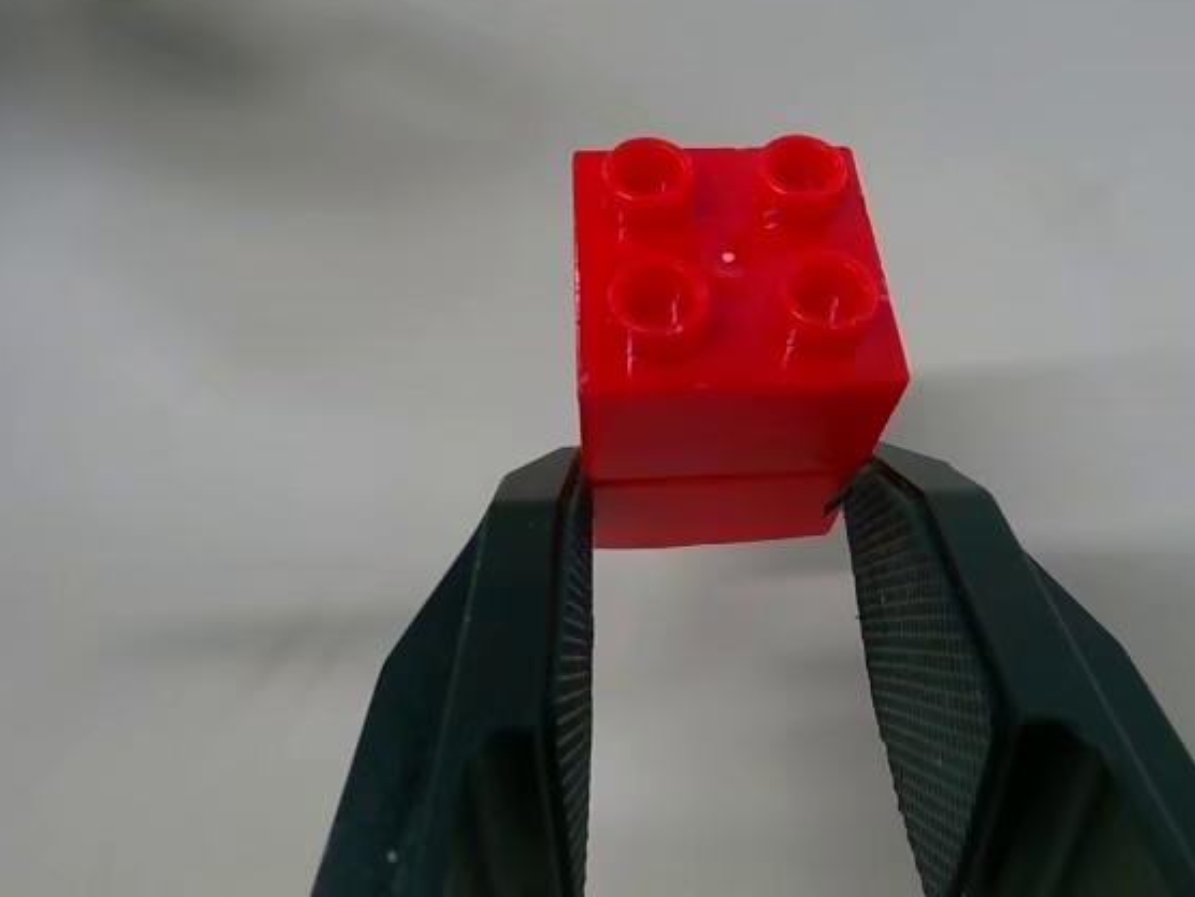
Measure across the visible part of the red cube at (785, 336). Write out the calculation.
Physical size ≈ 3.0 cm
Opposite edges: (579, 343), (897, 333)
Size in the image = √((897 − 579)² + (343 − 333)²) = 318 px
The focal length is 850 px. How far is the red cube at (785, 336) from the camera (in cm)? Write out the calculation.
Distance from the camera = focal length × physical size ÷ size in the image = 850 × 3.0 ÷ 318 = 8.0 cm
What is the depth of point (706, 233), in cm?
8.6
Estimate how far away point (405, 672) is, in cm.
6.4
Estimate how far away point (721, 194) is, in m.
0.088
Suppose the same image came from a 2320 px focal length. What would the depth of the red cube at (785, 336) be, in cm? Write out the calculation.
Distance from the camera = focal length × physical size ÷ size in the image = 2320 × 3.0 ÷ 318 = 21.9 cm
